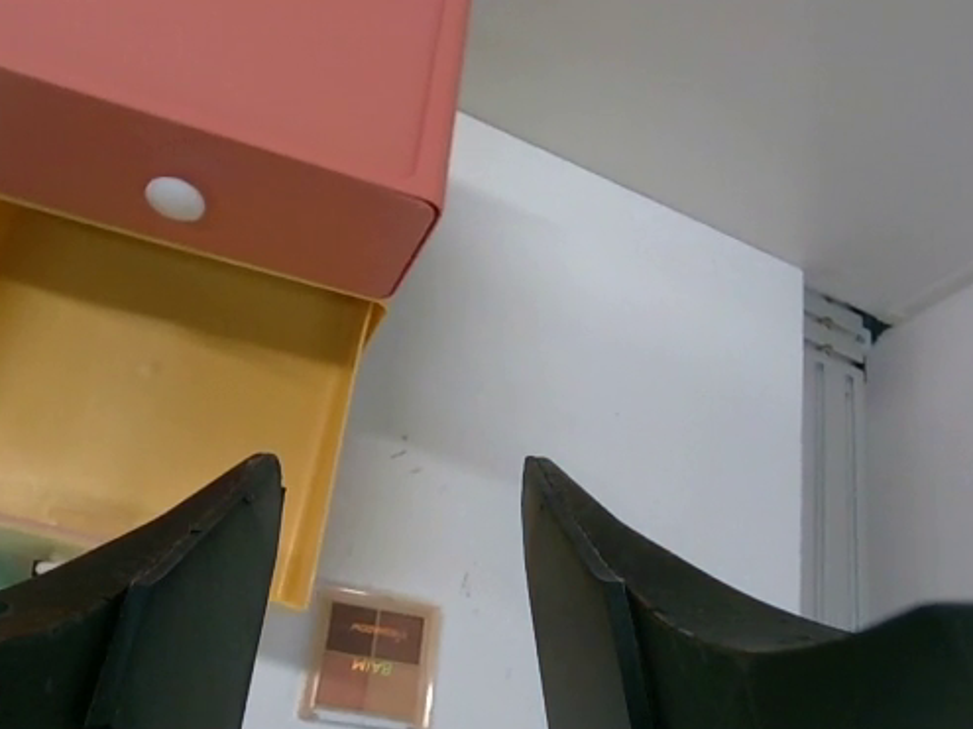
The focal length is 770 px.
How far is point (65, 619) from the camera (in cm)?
7.0
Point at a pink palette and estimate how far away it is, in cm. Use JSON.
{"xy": [366, 659], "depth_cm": 40.9}
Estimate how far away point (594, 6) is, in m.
0.507
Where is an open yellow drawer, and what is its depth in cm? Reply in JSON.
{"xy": [97, 382], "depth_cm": 35.7}
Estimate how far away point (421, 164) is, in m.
0.280
